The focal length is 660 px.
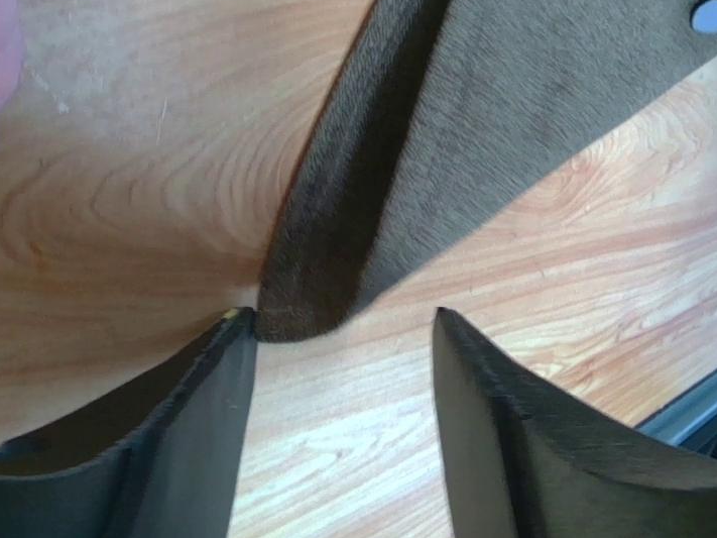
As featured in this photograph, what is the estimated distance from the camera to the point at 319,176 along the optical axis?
14.9 cm

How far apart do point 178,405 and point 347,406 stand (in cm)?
10.8

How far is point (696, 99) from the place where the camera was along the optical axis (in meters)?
0.286

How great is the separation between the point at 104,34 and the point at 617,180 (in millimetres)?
211

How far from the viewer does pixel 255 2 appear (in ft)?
0.411

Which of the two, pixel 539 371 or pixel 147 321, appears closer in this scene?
pixel 147 321

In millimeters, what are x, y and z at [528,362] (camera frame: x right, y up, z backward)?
(67, -37, -263)

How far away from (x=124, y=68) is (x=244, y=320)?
0.055 metres

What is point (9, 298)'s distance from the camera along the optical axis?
114mm

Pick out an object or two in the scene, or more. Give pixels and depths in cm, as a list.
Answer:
- desk (67, 220): 11.6 cm
- napkin (538, 52): 18.6 cm

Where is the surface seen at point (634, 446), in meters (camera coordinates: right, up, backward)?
(0.032, -0.020, -0.077)

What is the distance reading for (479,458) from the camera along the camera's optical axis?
9.7cm

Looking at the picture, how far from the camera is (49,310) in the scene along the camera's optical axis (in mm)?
120

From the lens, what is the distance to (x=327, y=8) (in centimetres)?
13.8

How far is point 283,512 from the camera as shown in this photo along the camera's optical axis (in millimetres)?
190

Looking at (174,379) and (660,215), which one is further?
(660,215)

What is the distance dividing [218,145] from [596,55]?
0.452 feet

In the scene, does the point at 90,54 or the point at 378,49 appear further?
the point at 378,49
